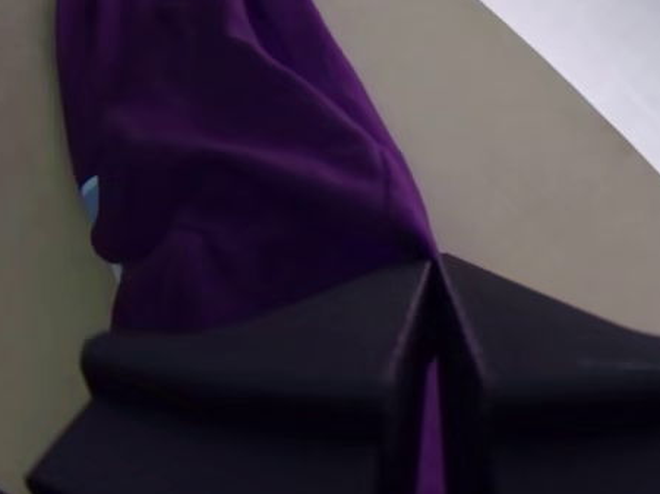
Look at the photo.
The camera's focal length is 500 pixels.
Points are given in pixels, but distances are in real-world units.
Prompt: distance between the spot at 540,165 and the spot at 401,37? A rough figure will do.
Response: 15 centimetres.

Prompt: Can you tell me which is farther away, the spot at 21,117 or the spot at 597,60?
Response: The spot at 597,60.

Prompt: Tell me the distance from the camera to the spot at 401,37. A rough figure will do.
Response: 37 centimetres.

Prompt: Estimate the distance from the camera to the spot at 103,78. A rough figure will do.
Response: 24 centimetres.

Prompt: Any idea how far the spot at 524,165 is from the spot at 565,117? A rough figure will do.
Response: 8 centimetres.

Prompt: In this picture, how far from the camera is the spot at 565,117? A rough figure will do.
Response: 37 centimetres.

Prompt: From the spot at 597,60, how far is the spot at 21,117? A rough figure will do.
Response: 51 centimetres.

